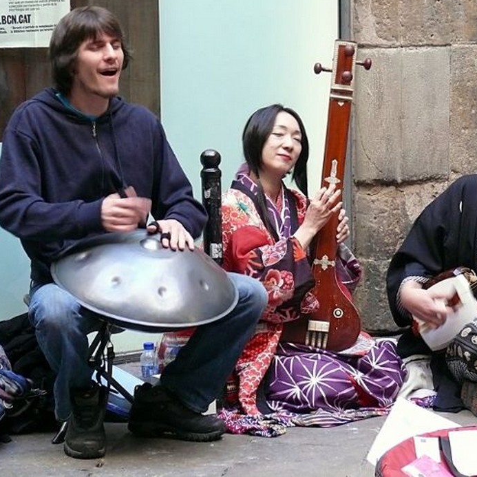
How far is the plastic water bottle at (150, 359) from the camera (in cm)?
540.2
